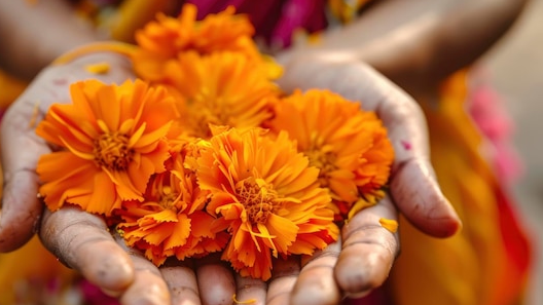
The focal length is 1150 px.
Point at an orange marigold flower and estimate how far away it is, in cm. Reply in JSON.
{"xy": [263, 198], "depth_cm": 50.4}
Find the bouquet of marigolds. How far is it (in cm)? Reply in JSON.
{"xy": [213, 150], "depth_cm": 50.3}
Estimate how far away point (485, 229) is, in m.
0.642
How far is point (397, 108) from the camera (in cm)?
54.6
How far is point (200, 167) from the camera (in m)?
0.499
